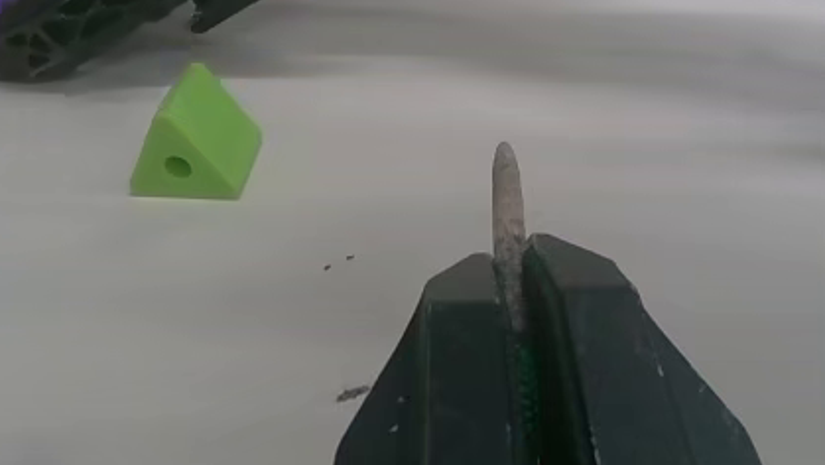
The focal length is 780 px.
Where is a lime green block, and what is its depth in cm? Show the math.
Pixel: (199, 152)
Endpoints: (152, 123), (252, 163)
Span in pixels = √((252 - 152)² + (163 - 123)²) = 108 px
Physical span ≈ 3.2 cm
Depth = focal length · physical span / span in pixels = 780 · 3.2 / 108 = 23.1 cm
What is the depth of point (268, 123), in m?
0.248
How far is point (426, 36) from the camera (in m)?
0.289
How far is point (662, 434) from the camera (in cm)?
6.4
